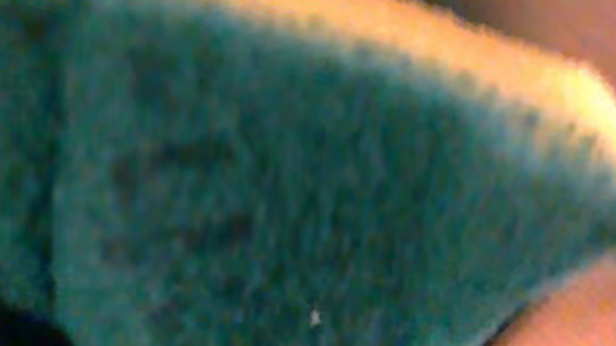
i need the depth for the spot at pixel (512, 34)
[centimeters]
24.5

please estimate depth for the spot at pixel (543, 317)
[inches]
10.1

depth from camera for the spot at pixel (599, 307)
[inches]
10.3

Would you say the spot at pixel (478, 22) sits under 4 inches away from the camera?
No

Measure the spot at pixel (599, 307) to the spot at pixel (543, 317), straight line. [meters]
0.022

